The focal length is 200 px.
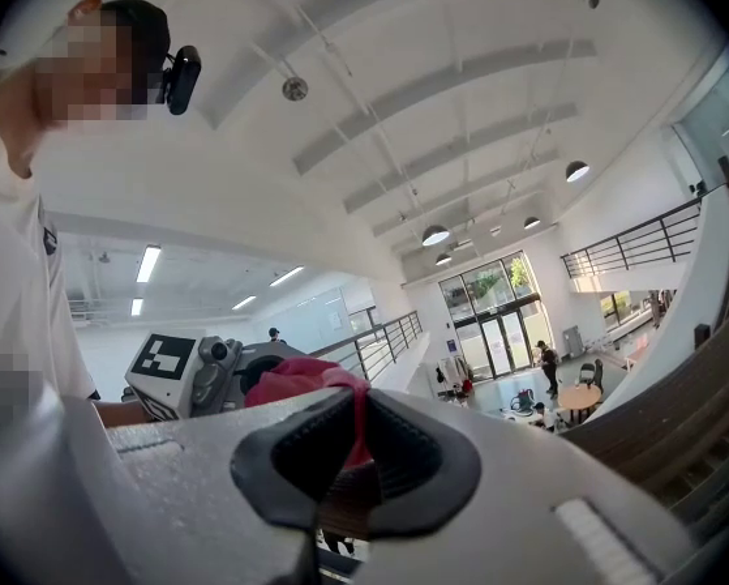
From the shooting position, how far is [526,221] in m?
4.017

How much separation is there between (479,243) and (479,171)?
204.6cm

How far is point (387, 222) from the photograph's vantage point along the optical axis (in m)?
4.432

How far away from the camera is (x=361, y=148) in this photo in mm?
2423

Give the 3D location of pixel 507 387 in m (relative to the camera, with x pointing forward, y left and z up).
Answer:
(4.585, -4.108, -2.695)

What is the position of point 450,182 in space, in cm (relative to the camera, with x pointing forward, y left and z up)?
(341.7, -169.8, 217.4)

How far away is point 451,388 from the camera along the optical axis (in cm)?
554.0

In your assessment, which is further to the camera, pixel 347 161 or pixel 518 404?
pixel 518 404

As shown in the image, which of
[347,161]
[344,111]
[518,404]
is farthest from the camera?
[518,404]

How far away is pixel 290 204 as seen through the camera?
2237 millimetres

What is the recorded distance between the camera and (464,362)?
5.690 meters

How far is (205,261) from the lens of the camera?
10.358 feet

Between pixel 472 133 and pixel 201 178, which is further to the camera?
pixel 472 133

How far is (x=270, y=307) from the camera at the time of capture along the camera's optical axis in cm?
552.4

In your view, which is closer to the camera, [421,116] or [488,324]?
[421,116]

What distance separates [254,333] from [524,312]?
837.2 cm

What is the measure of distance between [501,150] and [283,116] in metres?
3.549

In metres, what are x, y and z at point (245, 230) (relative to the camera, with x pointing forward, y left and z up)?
(1.627, 1.107, 0.582)

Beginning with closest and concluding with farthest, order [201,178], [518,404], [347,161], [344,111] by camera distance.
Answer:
[201,178] < [344,111] < [347,161] < [518,404]

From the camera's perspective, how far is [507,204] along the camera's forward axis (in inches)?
163.98

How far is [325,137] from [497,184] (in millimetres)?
3757

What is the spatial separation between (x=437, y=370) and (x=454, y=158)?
5734mm

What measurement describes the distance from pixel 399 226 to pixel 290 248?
121.57 inches
